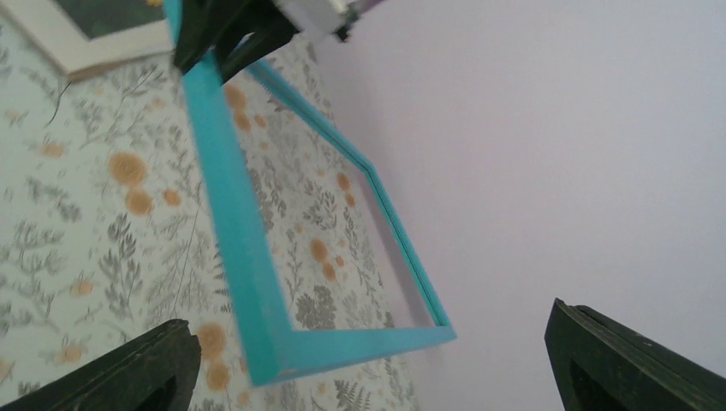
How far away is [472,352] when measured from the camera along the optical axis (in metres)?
0.639

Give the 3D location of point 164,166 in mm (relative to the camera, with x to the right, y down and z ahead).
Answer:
(-242, -51, 443)

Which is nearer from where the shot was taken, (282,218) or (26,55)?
(26,55)

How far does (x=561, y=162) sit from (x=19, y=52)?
668 millimetres

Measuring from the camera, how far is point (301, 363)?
7.21 inches

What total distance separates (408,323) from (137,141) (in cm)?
54.4

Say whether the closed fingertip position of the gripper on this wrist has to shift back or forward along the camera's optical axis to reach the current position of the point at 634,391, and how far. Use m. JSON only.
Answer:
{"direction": "back", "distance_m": 0.029}

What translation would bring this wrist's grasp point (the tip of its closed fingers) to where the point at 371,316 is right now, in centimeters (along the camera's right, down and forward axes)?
(1.2, 16.5, 58.4)

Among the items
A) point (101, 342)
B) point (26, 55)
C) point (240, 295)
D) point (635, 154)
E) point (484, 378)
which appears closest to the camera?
point (240, 295)

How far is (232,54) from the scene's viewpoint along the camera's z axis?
11.00 inches

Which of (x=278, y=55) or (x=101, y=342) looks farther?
(x=278, y=55)

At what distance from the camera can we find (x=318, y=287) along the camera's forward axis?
0.592 m

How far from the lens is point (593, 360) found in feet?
0.252

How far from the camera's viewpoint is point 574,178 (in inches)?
21.24

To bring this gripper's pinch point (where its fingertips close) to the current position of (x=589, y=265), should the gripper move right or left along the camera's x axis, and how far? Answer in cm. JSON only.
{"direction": "right", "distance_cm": 32.6}

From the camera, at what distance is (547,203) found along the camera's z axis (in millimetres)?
561

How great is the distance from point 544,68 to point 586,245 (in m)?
0.274

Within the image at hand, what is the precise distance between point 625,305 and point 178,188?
0.618 metres

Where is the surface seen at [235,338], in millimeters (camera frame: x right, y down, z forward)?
(-157, 158, 445)

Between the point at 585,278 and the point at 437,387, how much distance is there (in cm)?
33.1

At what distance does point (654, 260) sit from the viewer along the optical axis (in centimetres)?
49.0

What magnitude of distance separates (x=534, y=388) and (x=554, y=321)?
59.5 centimetres

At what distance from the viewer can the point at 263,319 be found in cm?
17.9

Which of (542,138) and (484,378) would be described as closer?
(542,138)

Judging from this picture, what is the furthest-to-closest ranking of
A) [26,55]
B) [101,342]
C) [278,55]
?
[278,55] → [26,55] → [101,342]

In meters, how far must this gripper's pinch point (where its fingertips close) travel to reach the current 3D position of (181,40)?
0.261

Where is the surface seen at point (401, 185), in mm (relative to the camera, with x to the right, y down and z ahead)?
(72, -45, 707)
